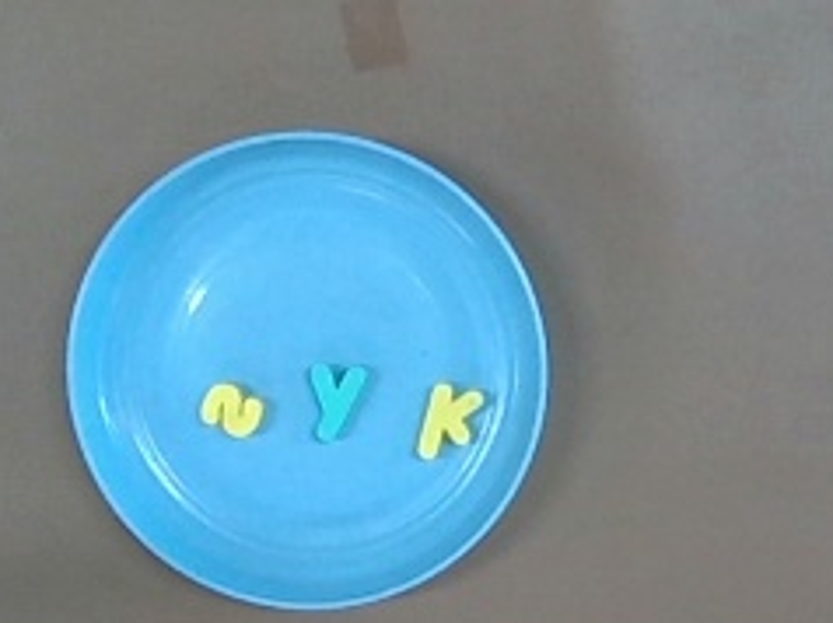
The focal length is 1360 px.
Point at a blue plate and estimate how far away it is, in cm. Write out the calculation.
Location: (274, 257)
Edges: (68, 371), (547, 371)
Apparent span = 547 − 68 = 479 px
Physical span ≈ 19.9 cm
Depth = focal length × physical span ÷ apparent span = 1360 × 19.9 ÷ 479 = 56.5 cm
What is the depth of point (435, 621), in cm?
59.6
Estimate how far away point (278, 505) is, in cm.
58.6
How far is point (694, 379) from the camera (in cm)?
58.6
